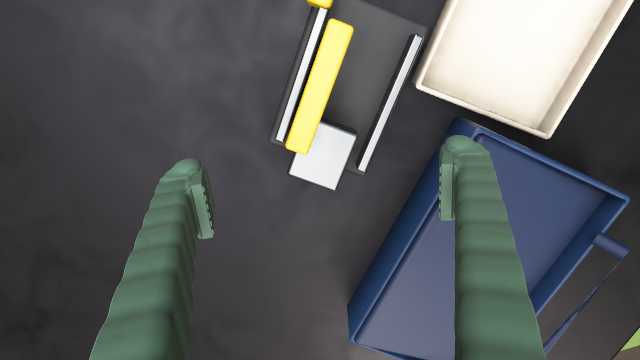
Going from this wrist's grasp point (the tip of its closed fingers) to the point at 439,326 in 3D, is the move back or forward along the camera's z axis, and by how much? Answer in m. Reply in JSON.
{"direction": "forward", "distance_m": 0.103}

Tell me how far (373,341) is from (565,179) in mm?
210

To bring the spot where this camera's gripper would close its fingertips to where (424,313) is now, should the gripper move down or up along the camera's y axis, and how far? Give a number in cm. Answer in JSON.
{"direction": "down", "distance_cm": 12.0}

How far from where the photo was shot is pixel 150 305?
0.345 ft

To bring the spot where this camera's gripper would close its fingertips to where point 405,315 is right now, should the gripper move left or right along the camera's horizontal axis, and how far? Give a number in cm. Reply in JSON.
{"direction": "right", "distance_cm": 7.3}

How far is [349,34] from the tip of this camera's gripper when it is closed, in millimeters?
96

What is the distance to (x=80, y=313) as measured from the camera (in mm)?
395

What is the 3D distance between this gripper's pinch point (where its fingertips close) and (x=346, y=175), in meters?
0.103

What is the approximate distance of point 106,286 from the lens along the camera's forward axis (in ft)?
1.253

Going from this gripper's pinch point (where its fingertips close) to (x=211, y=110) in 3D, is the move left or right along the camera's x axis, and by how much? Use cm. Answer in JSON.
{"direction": "left", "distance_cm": 9.5}

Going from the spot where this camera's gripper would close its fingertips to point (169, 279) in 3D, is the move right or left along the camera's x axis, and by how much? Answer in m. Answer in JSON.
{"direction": "left", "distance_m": 0.050}

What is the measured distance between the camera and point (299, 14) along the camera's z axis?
289mm

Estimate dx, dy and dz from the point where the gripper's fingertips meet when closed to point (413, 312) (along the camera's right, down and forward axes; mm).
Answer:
(80, 119, 91)

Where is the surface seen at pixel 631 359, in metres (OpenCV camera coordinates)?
(1.258, 0.725, 1.488)

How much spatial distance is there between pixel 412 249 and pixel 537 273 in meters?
0.123

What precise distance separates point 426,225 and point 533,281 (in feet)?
0.413

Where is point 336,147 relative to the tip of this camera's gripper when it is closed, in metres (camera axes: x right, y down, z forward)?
(0.010, -0.023, 0.045)

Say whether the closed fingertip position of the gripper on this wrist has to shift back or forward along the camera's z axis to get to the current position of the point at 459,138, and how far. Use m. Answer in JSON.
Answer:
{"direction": "back", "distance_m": 0.025}

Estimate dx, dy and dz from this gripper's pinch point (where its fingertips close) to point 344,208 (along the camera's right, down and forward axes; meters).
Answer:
(0.021, 0.028, 0.112)

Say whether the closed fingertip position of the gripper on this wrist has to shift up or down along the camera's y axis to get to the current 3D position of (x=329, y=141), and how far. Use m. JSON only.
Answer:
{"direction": "up", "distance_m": 0.027}
